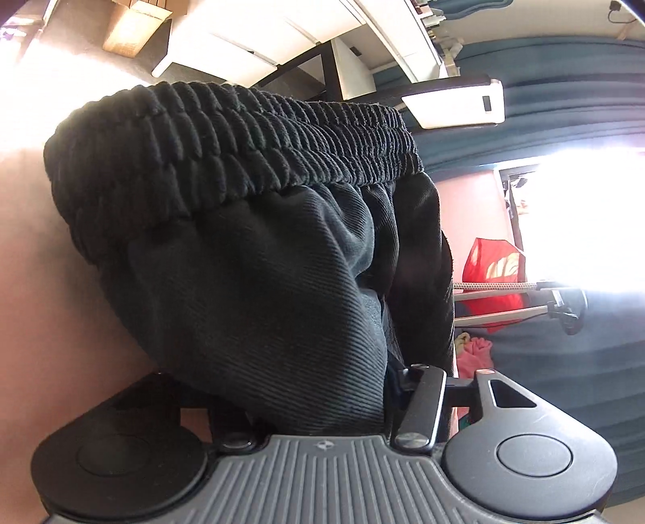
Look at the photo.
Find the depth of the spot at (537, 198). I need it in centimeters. Somewhere near 140.8 centimeters.
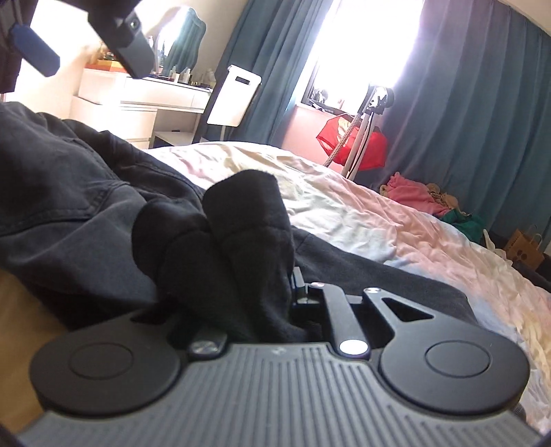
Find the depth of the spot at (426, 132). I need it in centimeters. Somewhere near 153.0 centimeters.
